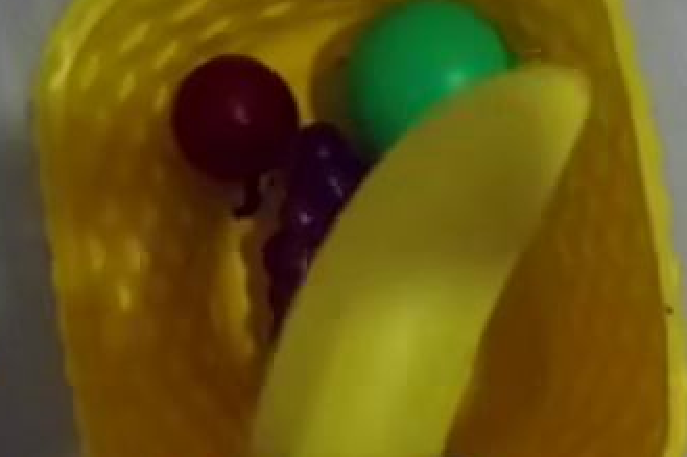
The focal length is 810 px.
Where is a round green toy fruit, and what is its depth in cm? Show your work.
Position in the image: (431, 46)
Edge pixels: (351, 103), (481, 16)
Span in pixels = sqrt((481 - 351)^2 + (103 - 16)^2) = 156 px
Real span ≈ 5.5 cm
Distance from the camera = focal length * real span / span in pixels = 810 * 5.5 / 156 = 28.6 cm
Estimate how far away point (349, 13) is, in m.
0.291
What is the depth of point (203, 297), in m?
0.296
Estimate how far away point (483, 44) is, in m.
0.263
